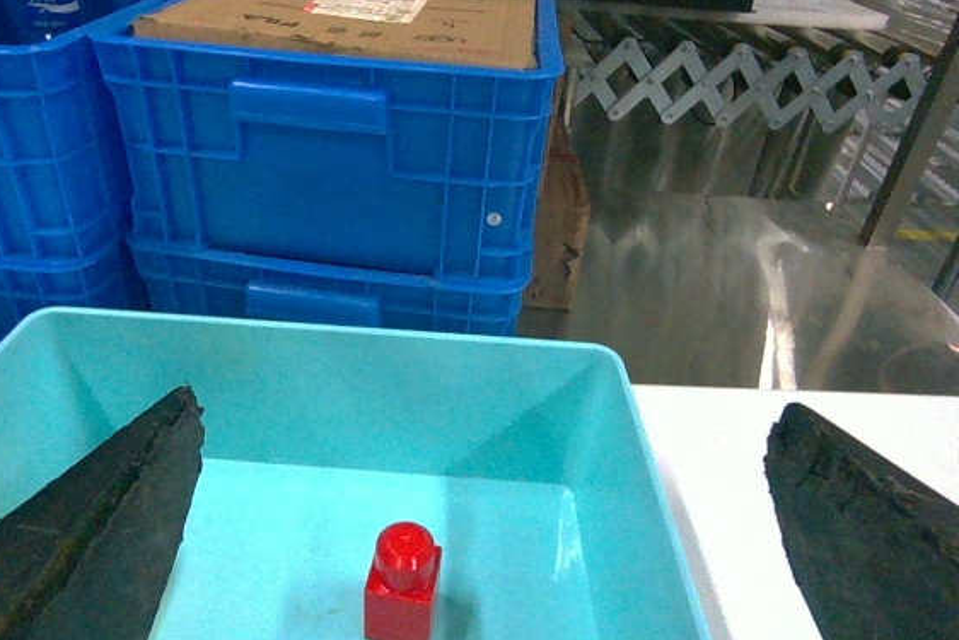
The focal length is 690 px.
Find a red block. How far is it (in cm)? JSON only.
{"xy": [405, 584], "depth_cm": 29.7}
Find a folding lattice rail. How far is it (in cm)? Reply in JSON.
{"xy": [720, 84], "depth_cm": 135.2}
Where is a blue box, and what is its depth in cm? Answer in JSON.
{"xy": [296, 383], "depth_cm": 37.8}
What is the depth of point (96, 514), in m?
0.073
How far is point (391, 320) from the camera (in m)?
0.526
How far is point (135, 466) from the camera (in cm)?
8.0
